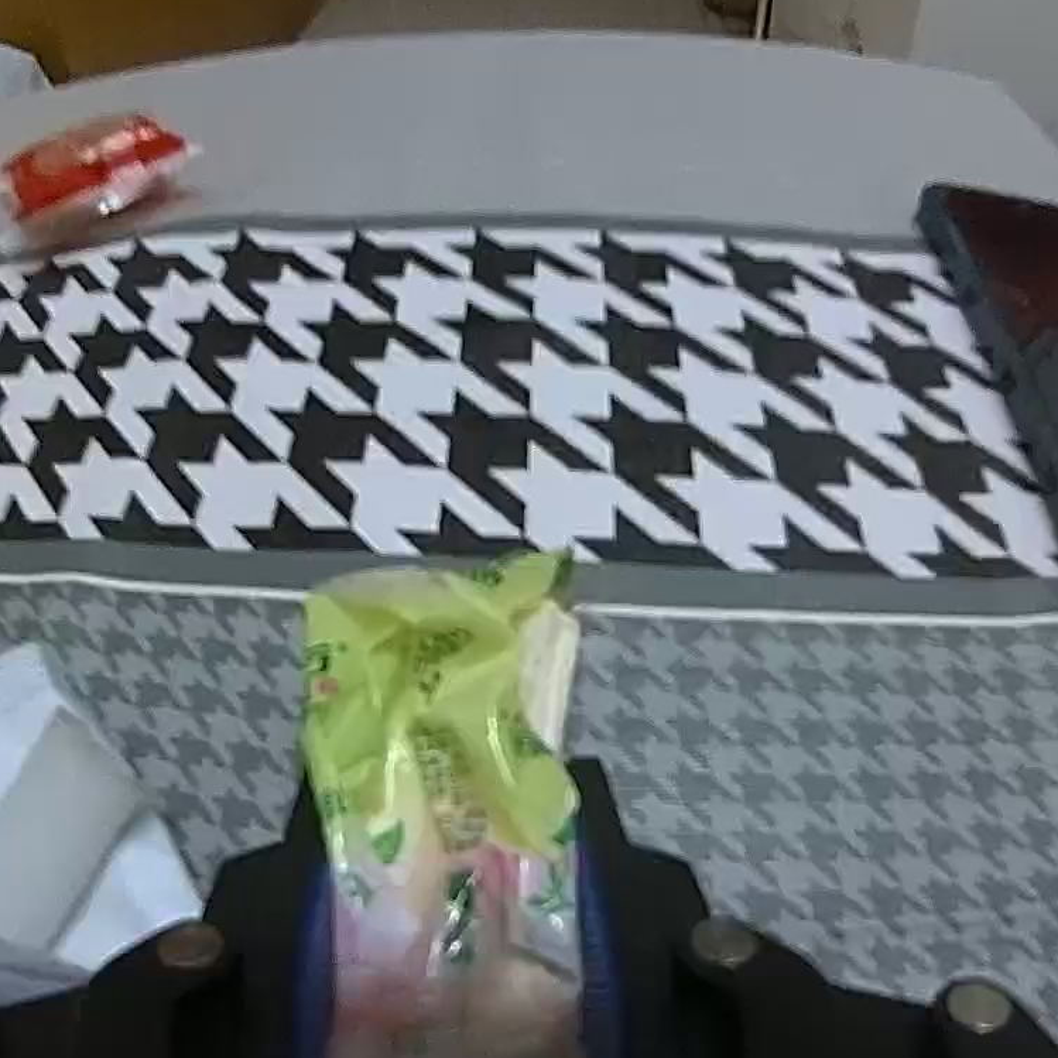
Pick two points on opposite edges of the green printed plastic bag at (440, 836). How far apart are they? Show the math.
Real size ≈ 3.1 cm
Endpoints: (325, 838), (572, 834)
Size in the image = √((572 - 325)² + (838 - 834)²) = 247 px
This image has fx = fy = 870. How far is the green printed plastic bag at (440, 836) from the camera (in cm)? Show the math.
Distance = focal length · real size / size in the image = 870 · 3.1 / 247 = 10.9 cm
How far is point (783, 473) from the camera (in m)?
0.180
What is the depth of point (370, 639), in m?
0.113
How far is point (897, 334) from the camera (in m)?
0.205
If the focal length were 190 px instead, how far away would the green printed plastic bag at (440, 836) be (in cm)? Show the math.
Distance = focal length · real size / size in the image = 190 · 3.1 / 247 = 2.4 cm
